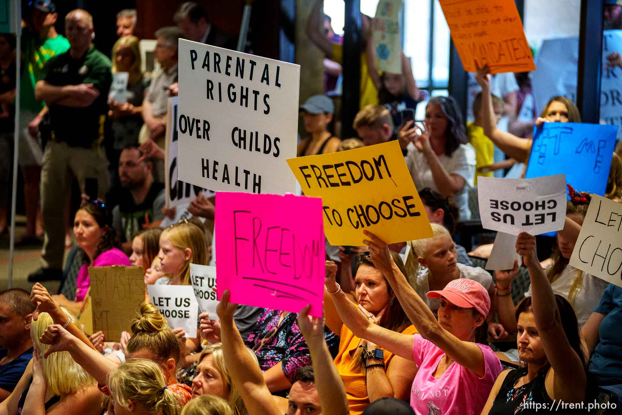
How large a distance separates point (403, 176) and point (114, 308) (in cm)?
318

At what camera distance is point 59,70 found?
15508 millimetres

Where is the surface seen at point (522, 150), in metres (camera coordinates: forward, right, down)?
(11.84, 1.58, -0.43)

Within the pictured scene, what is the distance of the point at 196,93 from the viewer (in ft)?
25.7

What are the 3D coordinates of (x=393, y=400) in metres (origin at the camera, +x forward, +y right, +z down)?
(4.22, 0.22, 0.52)

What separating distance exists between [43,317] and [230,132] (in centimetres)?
127

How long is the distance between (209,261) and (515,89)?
27.7 feet

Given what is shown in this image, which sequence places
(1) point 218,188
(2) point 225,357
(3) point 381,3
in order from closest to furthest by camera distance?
(2) point 225,357 < (1) point 218,188 < (3) point 381,3

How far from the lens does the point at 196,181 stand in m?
7.85

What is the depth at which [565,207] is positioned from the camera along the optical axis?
6289 mm

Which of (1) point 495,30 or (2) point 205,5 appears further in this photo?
(2) point 205,5

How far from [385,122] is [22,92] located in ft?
17.9

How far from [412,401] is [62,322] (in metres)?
1.64

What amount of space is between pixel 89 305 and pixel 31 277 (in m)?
5.53

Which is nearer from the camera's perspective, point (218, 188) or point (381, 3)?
point (218, 188)

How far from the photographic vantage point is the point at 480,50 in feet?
34.7

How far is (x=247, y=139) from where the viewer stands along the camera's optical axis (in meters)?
7.61

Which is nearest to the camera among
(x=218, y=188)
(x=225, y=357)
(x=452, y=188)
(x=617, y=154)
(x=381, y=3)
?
(x=225, y=357)

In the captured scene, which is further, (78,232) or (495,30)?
(78,232)

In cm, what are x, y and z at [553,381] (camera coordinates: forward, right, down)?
(572, 88, 63)

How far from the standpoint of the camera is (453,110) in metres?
12.5

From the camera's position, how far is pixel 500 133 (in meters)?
11.9

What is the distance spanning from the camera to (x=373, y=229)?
6.27 metres
